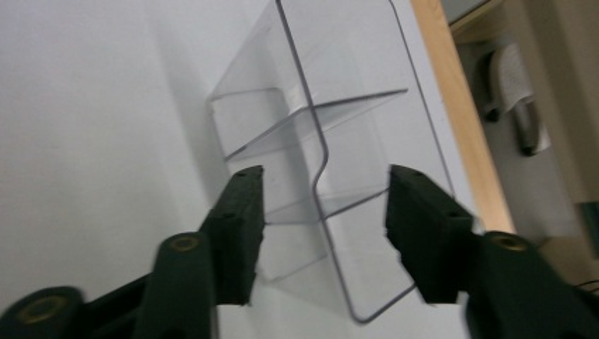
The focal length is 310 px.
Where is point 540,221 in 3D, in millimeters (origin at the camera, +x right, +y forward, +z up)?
(1286, 1623, -277)

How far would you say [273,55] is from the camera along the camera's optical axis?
0.118 m

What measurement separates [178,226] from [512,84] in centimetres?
178.9

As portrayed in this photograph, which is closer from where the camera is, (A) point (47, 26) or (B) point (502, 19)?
(A) point (47, 26)

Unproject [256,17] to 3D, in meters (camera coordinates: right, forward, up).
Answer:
(-0.031, 0.221, 0.109)

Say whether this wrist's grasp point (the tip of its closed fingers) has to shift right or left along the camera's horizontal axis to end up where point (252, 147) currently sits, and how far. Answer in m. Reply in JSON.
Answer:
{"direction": "left", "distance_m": 0.032}

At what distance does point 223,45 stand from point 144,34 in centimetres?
4.8

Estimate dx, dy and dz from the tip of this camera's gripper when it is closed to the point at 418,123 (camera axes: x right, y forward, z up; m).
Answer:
(0.044, 0.024, 0.027)

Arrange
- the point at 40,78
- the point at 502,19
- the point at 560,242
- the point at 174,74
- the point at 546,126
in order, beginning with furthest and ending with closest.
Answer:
the point at 560,242
the point at 502,19
the point at 546,126
the point at 174,74
the point at 40,78

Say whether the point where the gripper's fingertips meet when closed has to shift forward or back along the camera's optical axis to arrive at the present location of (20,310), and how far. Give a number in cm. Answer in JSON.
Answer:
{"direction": "back", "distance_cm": 6.0}

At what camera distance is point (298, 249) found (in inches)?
5.55

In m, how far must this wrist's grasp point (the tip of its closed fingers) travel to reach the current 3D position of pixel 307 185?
0.009

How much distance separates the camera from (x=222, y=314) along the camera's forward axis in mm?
174

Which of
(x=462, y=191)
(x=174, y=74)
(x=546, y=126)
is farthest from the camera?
(x=546, y=126)

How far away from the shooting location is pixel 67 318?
0.165 ft

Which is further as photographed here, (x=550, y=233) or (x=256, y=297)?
(x=550, y=233)

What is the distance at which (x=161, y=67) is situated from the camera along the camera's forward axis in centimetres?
18.1

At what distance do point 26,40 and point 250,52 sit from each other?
0.379 ft

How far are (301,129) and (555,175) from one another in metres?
2.287

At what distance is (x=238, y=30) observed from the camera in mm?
211

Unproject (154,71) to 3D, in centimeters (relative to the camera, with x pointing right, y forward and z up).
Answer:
(-8.4, 17.9, 5.7)

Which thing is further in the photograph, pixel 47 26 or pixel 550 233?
pixel 550 233

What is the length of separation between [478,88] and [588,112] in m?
0.584

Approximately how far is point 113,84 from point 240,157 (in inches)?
3.15

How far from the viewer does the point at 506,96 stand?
57.73 inches

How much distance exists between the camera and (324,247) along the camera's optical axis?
11.9 centimetres

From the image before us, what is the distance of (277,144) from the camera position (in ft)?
0.432
